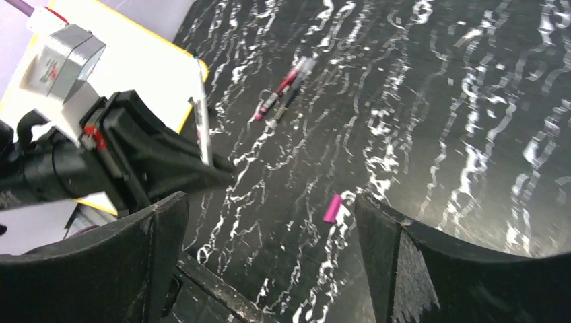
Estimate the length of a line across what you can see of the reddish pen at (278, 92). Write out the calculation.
True span ≈ 14.5 cm
Endpoints: (256, 120), (306, 57)
Apparent span = sqrt((306 - 256)^2 + (120 - 57)^2) = 80 px
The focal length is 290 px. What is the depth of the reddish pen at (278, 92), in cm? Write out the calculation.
Depth = focal length * true span / apparent span = 290 * 14.5 / 80 = 52.6 cm
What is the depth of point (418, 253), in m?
0.080
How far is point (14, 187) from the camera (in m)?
0.231
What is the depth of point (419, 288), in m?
0.079
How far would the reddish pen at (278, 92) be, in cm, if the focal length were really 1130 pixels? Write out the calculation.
Depth = focal length * true span / apparent span = 1130 * 14.5 / 80 = 204.8 cm
